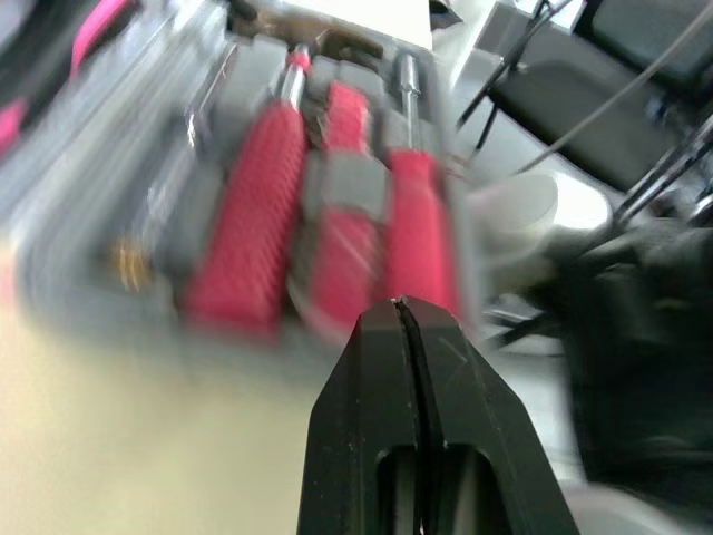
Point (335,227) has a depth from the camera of 12.3 centimetres.
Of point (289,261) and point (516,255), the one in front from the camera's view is point (289,261).
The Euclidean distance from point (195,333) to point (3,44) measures 10.2 centimetres.
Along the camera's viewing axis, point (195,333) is 9.4 centimetres out.
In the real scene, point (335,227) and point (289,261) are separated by 1.7 centimetres, point to point.
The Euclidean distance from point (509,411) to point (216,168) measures 10.6 centimetres.
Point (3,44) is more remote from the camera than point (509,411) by 5.8 centimetres.
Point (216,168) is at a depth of 13.0 centimetres.
